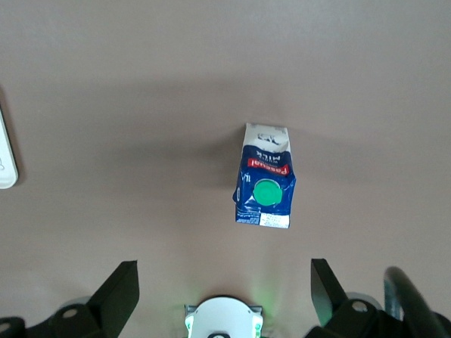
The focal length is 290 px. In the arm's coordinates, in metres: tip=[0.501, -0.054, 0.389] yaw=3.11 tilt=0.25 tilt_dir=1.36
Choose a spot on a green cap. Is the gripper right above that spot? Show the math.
Green cap: pixel (268, 192)
Going straight down, the gripper lands at: (244, 115)
Error right in the picture ≈ 0.034 m
Error up in the picture ≈ -0.052 m
Picture right, in the arm's axes = (cos(yaw), sin(yaw)) = (cos(3.11), sin(3.11)) = (-1.000, 0.032)
Picture up, in the arm's axes = (-sin(yaw), cos(yaw)) = (-0.032, -1.000)
Move = error right × picture right + error up × picture up = 0.034 × (-1.000, 0.032) + (-0.052) × (-0.032, -1.000) = (-0.032, 0.053) m
Target = tip + move = (0.501, -0.054) + (-0.032, 0.053) = (0.469, -0.001) m
Distance to move = √((-0.032)² + 0.053²) = 0.062 m
Lined up (within 0.02 m)? 0.062 ≥ 0.02, so no
